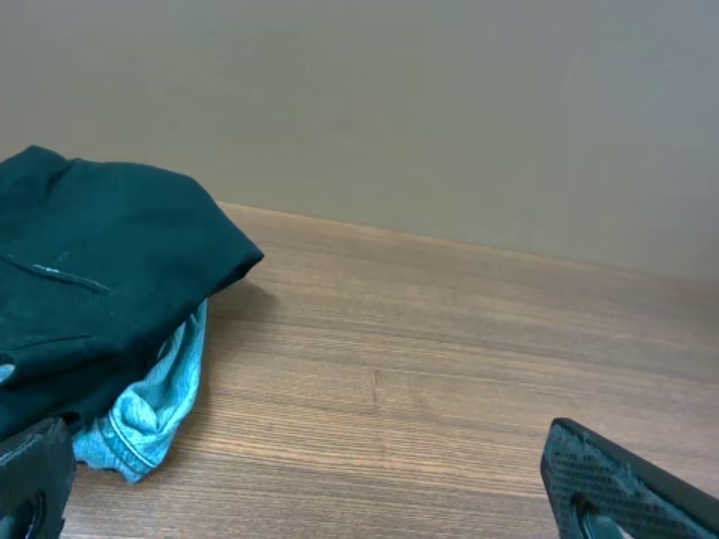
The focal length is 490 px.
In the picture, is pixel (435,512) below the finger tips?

yes

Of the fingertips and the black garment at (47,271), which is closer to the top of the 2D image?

the black garment at (47,271)

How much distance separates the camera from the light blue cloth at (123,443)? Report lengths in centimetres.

approx. 25.4 cm

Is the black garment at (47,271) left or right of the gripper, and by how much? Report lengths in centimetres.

left 17.8 cm

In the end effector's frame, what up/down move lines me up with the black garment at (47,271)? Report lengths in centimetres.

down 7.2 cm

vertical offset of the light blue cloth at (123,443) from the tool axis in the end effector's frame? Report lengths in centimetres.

down 12.1 cm

